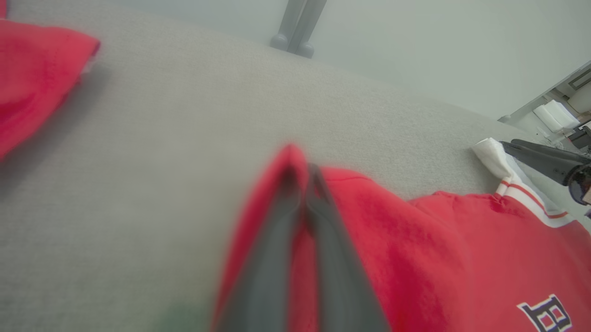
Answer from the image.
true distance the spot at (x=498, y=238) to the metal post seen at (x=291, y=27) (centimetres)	51.8
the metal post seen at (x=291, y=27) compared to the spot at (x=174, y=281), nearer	spot at (x=174, y=281)
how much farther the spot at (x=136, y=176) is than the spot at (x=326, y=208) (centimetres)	2.7
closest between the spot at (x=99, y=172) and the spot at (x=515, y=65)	spot at (x=99, y=172)
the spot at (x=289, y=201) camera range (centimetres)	8.2
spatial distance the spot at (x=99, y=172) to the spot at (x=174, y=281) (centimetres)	6.1
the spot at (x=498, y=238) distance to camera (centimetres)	17.7
